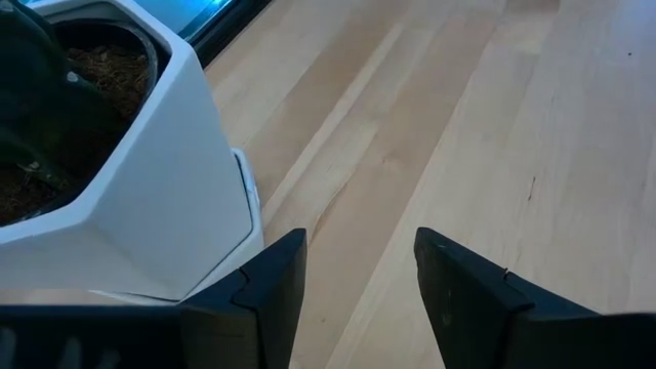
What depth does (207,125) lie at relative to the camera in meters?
0.151

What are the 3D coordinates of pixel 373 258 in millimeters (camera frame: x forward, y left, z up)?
(222, -29, -47)

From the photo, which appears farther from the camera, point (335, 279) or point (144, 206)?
point (335, 279)

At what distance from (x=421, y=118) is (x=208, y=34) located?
229 millimetres

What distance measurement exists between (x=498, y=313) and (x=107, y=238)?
0.383 ft

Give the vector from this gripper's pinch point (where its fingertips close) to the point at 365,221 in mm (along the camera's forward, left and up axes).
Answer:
(126, -14, -5)

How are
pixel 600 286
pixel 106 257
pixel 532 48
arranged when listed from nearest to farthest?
pixel 106 257 → pixel 600 286 → pixel 532 48

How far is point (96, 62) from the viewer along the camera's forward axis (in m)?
0.163

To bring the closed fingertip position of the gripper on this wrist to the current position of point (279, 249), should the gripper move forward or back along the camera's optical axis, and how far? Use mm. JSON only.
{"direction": "back", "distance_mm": 23}

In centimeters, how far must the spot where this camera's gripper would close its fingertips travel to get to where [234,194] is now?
10.8

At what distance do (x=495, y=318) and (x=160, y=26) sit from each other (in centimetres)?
15.9

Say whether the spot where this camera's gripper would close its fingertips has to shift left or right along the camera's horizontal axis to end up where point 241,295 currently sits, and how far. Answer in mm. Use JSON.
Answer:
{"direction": "left", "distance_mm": 27}

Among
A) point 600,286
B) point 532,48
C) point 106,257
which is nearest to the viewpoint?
point 106,257

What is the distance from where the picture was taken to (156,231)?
135mm

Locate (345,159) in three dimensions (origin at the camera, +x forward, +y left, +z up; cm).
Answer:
(26.3, -1.2, 2.3)

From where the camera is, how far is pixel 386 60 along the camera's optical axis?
31.2 cm

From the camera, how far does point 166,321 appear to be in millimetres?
34

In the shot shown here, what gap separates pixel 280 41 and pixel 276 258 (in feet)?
1.028

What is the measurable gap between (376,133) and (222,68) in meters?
0.174

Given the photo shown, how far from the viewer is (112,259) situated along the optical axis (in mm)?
121

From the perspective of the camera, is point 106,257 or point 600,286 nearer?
point 106,257

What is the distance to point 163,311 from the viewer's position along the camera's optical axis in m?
0.035

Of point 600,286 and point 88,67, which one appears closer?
point 88,67

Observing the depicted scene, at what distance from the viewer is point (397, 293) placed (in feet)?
0.688

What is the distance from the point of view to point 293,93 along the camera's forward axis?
30.4cm

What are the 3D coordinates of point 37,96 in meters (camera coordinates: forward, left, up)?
(0.118, 0.105, 0.033)

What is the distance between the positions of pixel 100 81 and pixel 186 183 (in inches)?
2.65
